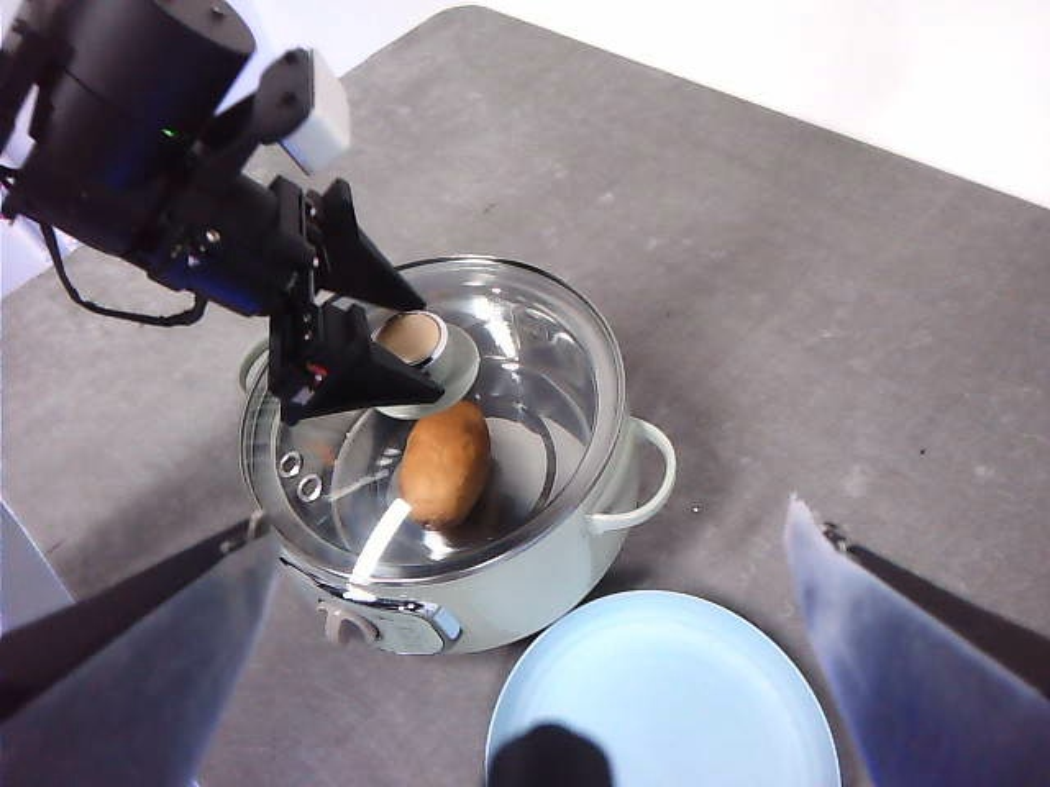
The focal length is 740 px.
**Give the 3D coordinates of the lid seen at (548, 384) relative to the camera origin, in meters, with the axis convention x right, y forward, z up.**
[0.008, 0.532, 0.005]

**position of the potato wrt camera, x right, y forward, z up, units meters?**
[-0.057, 0.464, -0.043]

